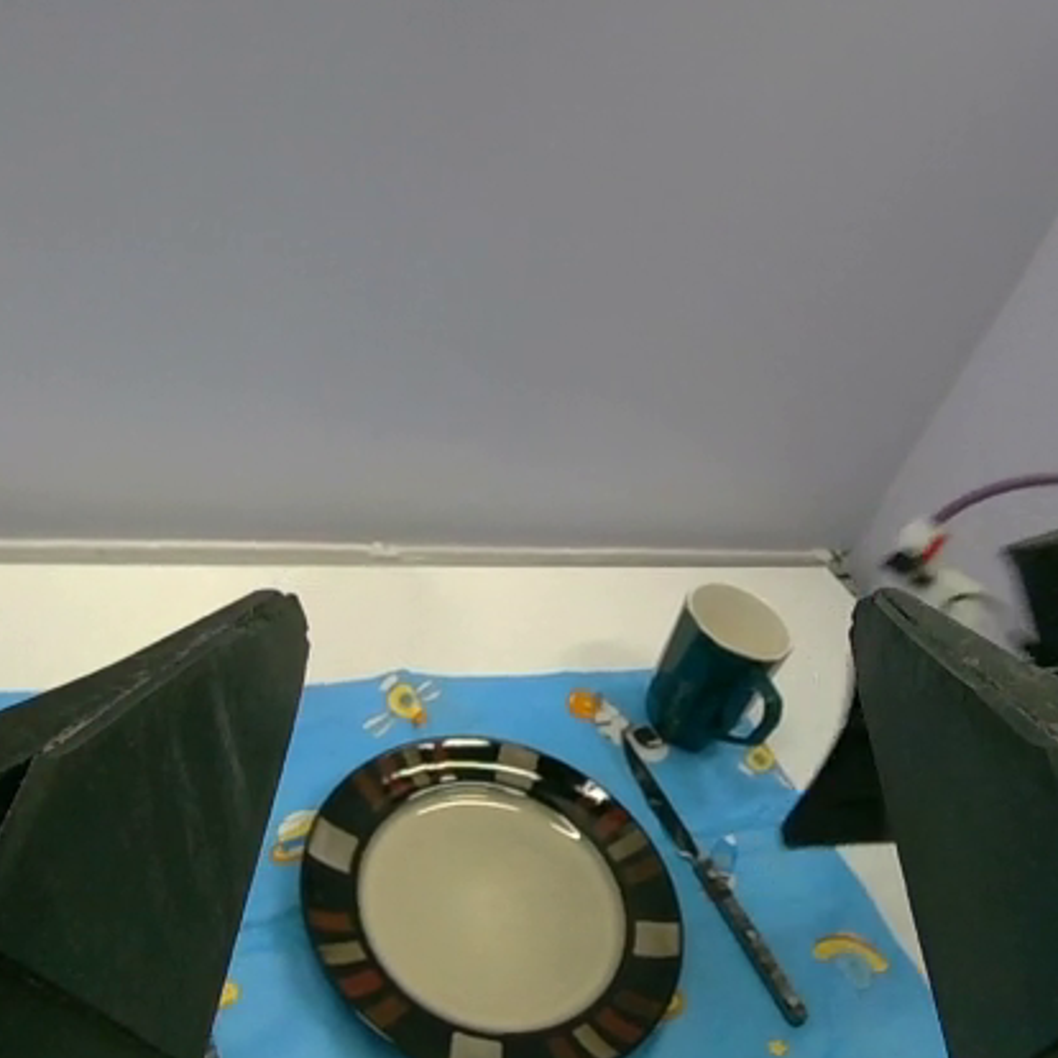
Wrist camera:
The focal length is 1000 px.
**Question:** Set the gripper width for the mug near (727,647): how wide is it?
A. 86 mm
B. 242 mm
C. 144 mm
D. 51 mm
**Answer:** A. 86 mm

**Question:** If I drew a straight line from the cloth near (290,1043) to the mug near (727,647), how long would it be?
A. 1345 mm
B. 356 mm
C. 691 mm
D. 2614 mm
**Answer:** B. 356 mm

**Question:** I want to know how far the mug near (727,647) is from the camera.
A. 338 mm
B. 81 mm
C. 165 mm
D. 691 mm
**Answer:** D. 691 mm

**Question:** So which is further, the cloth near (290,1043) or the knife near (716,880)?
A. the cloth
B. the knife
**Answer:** B. the knife

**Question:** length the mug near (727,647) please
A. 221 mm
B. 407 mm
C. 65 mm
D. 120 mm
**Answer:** D. 120 mm

